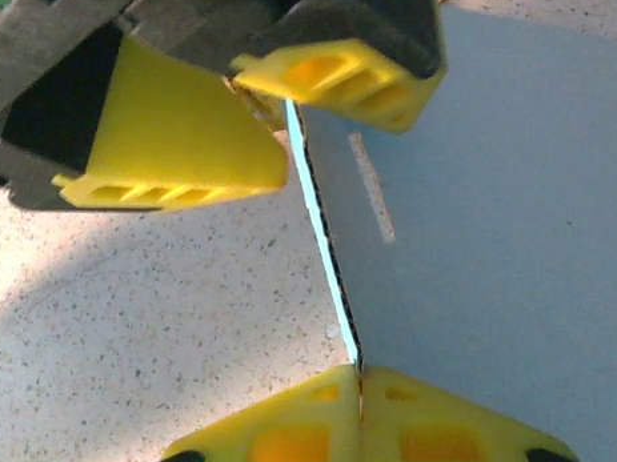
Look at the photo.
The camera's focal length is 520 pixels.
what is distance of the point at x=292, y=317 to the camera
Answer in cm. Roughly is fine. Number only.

29

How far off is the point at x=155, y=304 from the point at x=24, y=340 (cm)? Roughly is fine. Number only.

9

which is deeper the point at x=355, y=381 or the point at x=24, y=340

point at x=24, y=340

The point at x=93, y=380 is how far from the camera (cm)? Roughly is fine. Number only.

32

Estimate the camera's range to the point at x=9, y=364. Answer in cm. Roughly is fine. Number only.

34

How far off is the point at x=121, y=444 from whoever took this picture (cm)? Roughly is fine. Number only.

30

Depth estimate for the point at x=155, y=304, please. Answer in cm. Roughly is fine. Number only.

32

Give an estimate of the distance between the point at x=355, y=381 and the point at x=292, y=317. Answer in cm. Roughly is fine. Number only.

20

